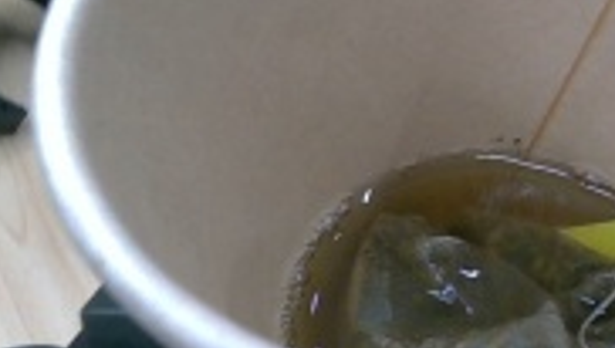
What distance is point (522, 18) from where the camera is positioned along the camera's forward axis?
11.6 centimetres

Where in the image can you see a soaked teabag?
(478,312)

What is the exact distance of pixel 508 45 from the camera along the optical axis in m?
0.12

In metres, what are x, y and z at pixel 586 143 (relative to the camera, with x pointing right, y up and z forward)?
(0.052, 0.006, 0.131)

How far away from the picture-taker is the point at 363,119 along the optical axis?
128 millimetres

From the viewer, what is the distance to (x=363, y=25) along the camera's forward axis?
0.362ft

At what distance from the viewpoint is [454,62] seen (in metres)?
0.12

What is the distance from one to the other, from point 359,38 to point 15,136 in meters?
0.34

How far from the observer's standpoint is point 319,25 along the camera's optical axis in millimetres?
103

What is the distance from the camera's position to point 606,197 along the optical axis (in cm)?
12.9

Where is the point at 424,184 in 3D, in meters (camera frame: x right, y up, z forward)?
(0.023, -0.002, 0.141)

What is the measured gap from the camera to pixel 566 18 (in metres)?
0.11

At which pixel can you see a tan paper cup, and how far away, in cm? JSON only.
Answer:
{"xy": [522, 99], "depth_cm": 13.1}
